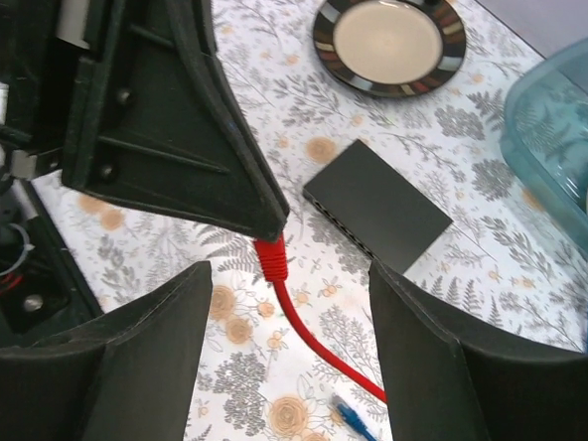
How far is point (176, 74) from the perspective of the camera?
5.55 inches

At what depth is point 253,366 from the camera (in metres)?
0.43

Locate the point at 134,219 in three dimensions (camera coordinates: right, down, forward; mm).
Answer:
(-202, -2, 492)

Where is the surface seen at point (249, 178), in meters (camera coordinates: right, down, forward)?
(-0.018, -0.017, 0.156)

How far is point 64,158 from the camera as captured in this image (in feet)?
0.45

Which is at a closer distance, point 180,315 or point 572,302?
point 180,315

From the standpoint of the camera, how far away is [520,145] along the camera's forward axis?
444mm

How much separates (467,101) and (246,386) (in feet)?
1.57

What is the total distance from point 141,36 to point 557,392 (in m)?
0.14

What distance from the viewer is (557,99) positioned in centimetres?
55.3

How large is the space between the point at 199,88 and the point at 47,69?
0.156ft

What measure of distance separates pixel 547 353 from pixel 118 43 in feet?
0.47

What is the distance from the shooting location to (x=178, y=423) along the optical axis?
0.354ft

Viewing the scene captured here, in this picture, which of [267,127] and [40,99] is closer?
[40,99]

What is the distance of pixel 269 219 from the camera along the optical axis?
0.536 feet

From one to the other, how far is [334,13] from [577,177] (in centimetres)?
41.1

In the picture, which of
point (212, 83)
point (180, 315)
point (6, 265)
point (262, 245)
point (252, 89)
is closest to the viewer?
point (180, 315)

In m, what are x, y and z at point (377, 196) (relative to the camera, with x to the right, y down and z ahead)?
(0.102, -0.029, 0.474)

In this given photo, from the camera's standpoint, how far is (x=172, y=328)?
10.2 centimetres

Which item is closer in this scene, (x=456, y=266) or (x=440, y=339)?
(x=440, y=339)

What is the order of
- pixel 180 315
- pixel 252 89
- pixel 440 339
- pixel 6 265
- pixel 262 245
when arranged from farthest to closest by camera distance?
pixel 252 89, pixel 6 265, pixel 262 245, pixel 180 315, pixel 440 339

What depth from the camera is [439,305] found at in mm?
100

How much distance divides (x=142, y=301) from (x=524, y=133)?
579mm
